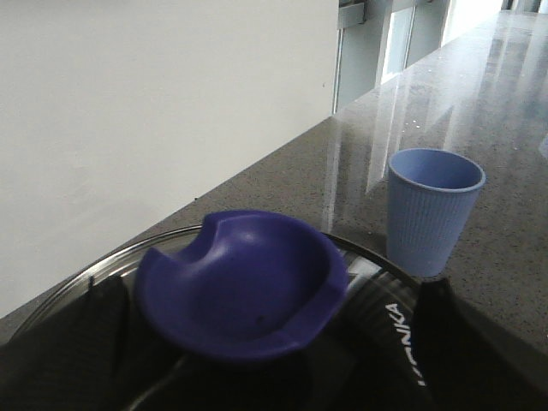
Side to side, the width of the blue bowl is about 6 centimetres.
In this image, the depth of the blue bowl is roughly 13 centimetres.
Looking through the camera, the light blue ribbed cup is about 38 centimetres away.
